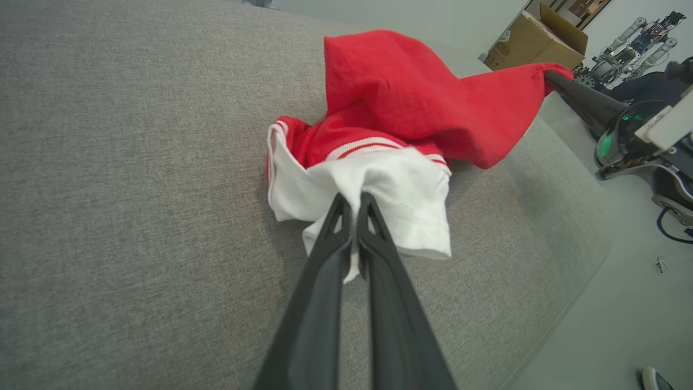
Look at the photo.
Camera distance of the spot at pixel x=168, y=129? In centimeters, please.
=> 16.2
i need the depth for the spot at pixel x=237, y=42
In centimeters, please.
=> 23.9
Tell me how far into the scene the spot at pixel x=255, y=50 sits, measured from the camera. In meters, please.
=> 0.242
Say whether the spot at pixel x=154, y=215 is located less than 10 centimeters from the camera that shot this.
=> No
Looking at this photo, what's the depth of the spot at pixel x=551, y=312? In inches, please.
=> 9.3
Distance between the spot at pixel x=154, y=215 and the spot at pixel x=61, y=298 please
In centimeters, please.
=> 4.9
